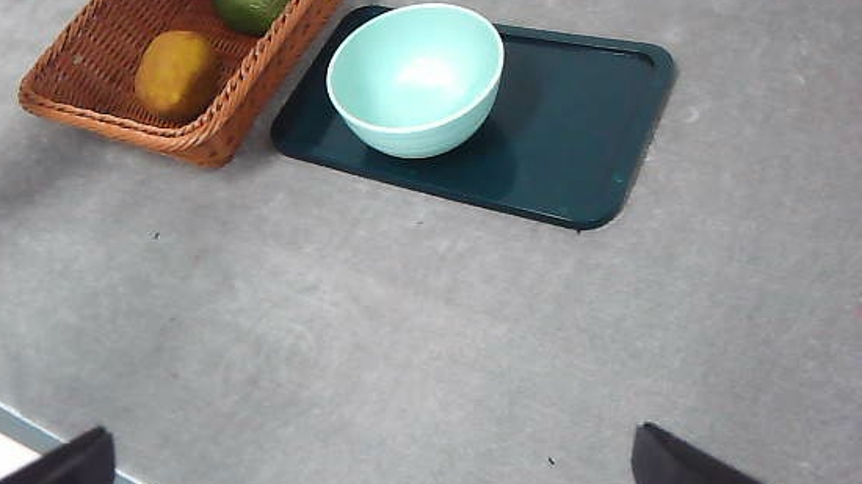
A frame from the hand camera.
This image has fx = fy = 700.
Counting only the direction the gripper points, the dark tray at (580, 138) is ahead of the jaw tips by 14.9 inches.
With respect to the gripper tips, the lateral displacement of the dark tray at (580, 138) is 5.6 inches to the right.
